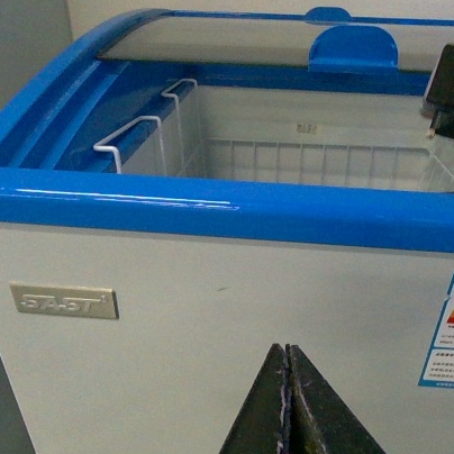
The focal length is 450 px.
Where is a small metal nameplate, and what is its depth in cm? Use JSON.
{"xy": [34, 299], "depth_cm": 28.6}
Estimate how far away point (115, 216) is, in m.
0.25
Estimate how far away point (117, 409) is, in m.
0.33
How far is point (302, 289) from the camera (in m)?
0.27
